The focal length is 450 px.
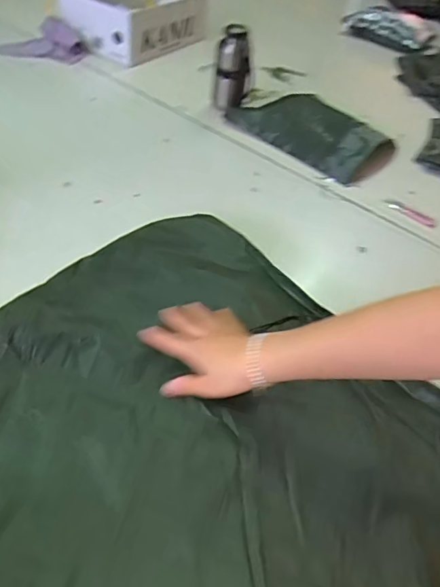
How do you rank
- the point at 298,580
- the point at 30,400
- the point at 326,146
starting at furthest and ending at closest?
the point at 326,146
the point at 30,400
the point at 298,580

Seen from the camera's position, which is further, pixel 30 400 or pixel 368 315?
pixel 30 400

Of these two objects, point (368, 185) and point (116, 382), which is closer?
point (116, 382)

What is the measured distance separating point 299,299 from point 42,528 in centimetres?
38.6

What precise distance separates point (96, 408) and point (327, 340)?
253mm

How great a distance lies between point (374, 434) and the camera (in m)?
0.497

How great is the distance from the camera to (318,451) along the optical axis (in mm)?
478

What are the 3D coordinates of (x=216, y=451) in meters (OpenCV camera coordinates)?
(-0.003, 0.160, 0.460)

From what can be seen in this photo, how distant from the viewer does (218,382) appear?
467 millimetres

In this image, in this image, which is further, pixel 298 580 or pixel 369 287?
pixel 369 287

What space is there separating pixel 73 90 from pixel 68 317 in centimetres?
63.3

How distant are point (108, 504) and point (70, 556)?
5.1 centimetres

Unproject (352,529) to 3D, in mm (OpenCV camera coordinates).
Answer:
(127, 227, 435)

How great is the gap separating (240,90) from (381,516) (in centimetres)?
86.4

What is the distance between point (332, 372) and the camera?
1.365 ft

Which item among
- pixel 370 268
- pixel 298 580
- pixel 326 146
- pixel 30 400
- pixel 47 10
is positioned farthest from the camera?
pixel 47 10

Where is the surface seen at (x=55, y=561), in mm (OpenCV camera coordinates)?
(-136, 222, 375)

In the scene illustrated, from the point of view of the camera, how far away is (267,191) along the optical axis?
0.817 m

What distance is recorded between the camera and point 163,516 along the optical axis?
414mm

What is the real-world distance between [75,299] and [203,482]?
25.8 centimetres

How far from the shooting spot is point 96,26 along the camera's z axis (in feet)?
3.598

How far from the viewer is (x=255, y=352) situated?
1.421 ft

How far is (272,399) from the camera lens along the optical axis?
49.6cm
